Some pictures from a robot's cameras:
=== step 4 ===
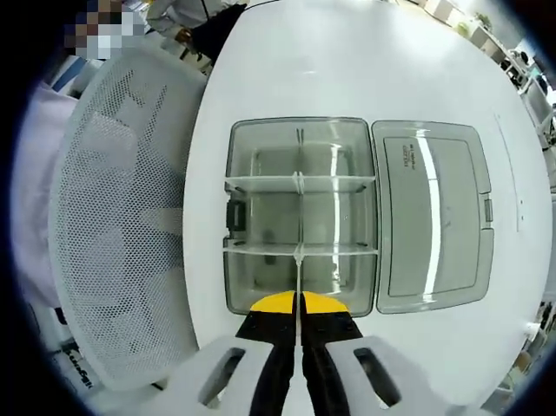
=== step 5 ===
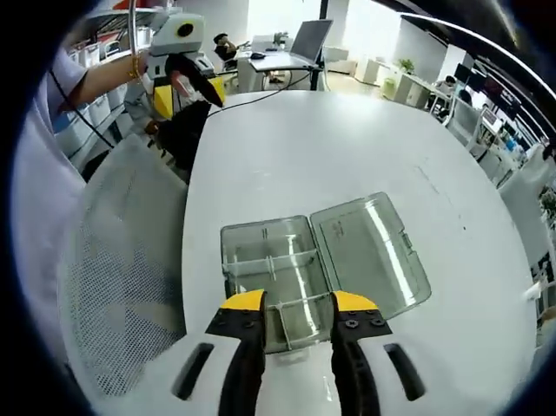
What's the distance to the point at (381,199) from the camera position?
238 mm
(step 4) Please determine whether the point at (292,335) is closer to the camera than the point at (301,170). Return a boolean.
true
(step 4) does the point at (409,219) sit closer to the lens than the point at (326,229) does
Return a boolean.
true
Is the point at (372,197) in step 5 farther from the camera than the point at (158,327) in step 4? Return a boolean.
true
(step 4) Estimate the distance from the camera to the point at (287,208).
175 mm
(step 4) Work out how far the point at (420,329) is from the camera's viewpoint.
149 mm
